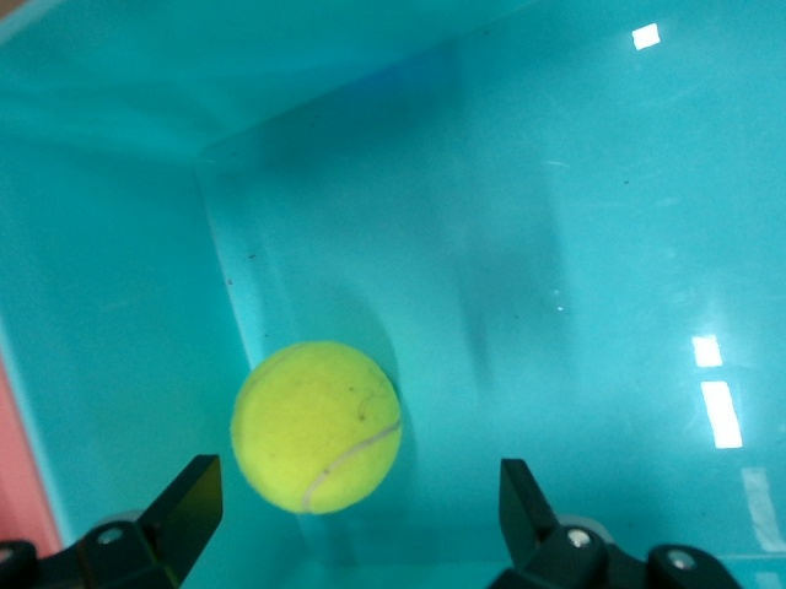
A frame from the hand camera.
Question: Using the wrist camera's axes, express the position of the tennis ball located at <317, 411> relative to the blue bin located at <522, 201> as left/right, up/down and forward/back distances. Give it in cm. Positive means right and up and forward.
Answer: [-7.6, -7.6, -1.5]

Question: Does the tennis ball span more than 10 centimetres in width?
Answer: no

